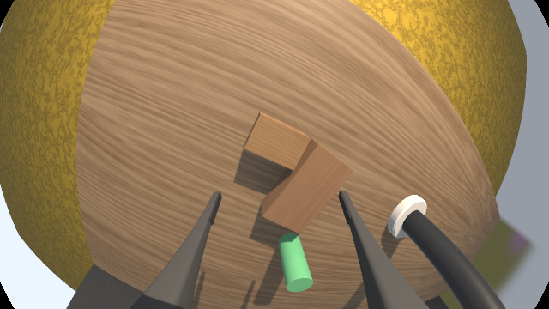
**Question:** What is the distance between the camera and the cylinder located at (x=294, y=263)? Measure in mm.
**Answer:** 209 millimeters or so.

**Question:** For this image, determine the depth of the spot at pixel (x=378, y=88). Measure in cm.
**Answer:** Maybe 21.0 centimeters.

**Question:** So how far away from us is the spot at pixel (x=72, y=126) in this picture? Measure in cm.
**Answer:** The spot at pixel (x=72, y=126) sits about 75.4 centimeters away.

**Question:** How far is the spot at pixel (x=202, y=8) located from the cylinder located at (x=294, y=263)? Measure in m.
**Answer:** Just about 0.328 meters.

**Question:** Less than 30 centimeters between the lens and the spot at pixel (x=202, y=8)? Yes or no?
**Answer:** Yes.

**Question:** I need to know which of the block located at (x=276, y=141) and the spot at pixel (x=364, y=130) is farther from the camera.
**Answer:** Farther: the spot at pixel (x=364, y=130)

